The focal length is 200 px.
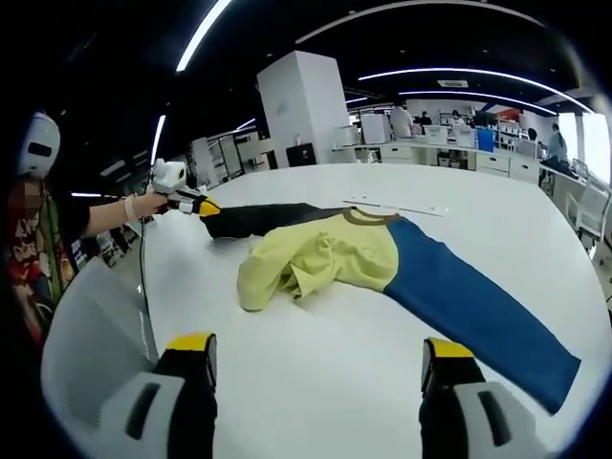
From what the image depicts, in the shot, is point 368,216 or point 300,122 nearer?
point 368,216

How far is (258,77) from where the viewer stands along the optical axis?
2.55 meters

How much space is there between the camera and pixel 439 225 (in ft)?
1.21

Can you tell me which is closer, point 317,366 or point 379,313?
point 317,366

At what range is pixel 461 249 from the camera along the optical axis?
286 mm

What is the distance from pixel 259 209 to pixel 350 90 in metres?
6.12

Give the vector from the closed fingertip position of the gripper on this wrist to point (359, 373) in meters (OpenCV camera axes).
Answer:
(0.030, 0.071, 0.038)

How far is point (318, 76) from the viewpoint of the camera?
2377 millimetres

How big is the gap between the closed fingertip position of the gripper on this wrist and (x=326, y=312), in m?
0.12

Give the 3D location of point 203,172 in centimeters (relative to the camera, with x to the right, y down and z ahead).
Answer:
(-335.9, -213.8, 503.7)

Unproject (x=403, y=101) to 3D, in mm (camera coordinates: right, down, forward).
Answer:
(2878, -4748, 5008)

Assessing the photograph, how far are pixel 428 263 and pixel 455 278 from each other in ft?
0.17

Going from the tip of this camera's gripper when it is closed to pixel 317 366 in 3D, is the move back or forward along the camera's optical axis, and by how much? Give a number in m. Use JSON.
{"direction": "forward", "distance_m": 0.054}

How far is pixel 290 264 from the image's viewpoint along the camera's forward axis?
29.6cm

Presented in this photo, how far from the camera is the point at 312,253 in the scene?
31.5 cm

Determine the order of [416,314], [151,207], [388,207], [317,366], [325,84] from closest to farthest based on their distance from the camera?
[317,366]
[416,314]
[151,207]
[388,207]
[325,84]

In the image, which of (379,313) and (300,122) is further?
(300,122)

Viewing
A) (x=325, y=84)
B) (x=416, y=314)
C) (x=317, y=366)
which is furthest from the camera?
(x=325, y=84)

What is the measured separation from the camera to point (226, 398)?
15.3cm

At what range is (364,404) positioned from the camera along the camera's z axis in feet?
0.44

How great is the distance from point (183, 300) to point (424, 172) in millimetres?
946

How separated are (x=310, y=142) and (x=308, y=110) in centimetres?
49.6

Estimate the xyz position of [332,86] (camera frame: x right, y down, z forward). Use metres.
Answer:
(0.266, -2.648, 2.608)

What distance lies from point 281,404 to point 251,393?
0.04 metres

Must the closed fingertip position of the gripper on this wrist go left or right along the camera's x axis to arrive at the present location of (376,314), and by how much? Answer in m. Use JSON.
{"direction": "right", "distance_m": 0.061}

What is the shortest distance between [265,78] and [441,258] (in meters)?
3.79

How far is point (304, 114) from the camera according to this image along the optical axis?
2519 millimetres
